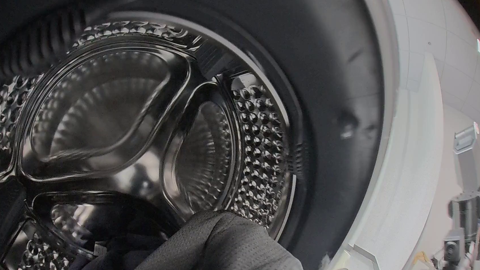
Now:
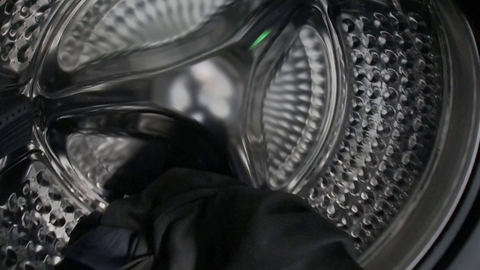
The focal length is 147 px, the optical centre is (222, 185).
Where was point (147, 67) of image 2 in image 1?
[104, 165]
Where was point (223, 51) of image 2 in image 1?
[145, 149]
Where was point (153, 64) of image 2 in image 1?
[107, 163]
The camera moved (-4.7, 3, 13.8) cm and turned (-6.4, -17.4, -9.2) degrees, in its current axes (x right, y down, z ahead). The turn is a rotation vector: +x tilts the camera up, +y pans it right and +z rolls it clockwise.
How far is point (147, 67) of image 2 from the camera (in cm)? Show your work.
Same point in image 1: (104, 165)
Lens distortion: too large to triangulate
Estimated depth ≈ 11.2 cm
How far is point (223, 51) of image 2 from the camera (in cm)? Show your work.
Same point in image 1: (145, 149)
Lens distortion: too large to triangulate
Estimated depth ≈ 11.3 cm
